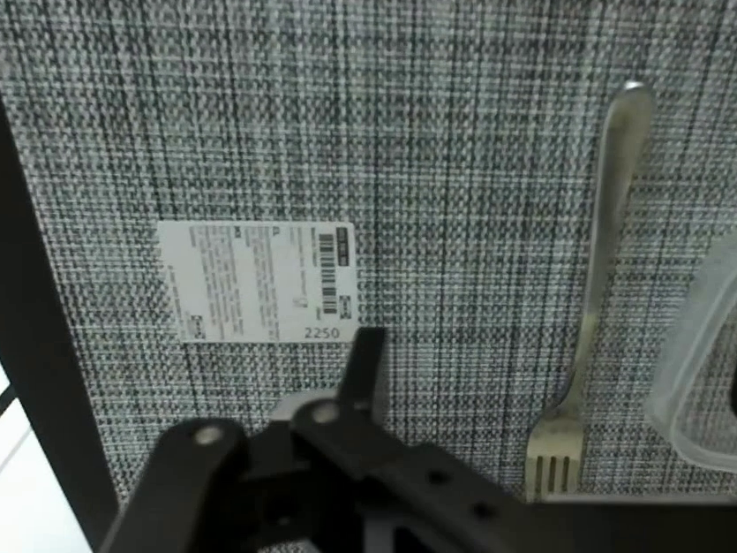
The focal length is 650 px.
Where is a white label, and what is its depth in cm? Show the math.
Pixel: (259, 283)
Opposite edges: (165, 282), (358, 282)
Apparent size = 358 - 165 = 193 px
Real size: about 6.2 cm
Distance from the camera = focal length * real size / apparent size = 650 * 6.2 / 193 = 20.9 cm
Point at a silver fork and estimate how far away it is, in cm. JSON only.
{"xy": [600, 232], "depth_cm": 20.4}
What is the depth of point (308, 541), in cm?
11.6
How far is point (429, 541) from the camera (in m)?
0.084
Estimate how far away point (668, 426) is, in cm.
21.7
